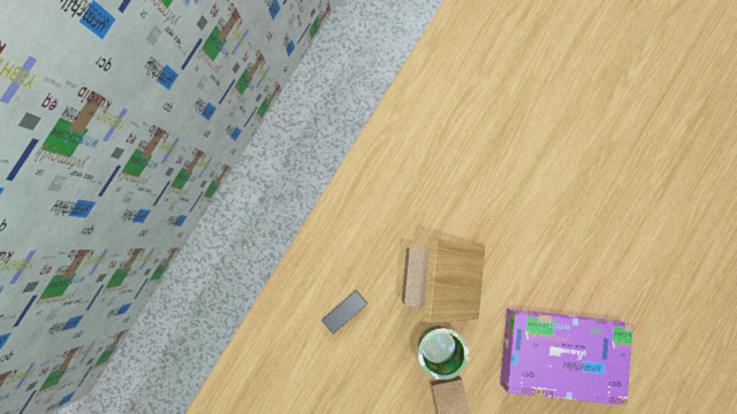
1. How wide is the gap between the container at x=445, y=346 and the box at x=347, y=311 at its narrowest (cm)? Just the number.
7.2
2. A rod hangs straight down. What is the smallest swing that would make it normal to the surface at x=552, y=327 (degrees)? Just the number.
0
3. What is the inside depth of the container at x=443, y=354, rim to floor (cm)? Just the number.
5.0
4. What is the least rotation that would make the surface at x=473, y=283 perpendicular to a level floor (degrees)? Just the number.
38
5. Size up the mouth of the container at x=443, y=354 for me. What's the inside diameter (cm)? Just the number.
4.7
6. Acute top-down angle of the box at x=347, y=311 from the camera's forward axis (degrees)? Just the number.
50
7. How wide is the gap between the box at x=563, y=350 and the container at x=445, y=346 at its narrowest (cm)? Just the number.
5.0
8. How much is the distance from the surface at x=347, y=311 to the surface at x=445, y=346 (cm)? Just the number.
12.3
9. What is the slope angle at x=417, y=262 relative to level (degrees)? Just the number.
0
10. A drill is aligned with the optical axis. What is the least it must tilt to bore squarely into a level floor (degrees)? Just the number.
3
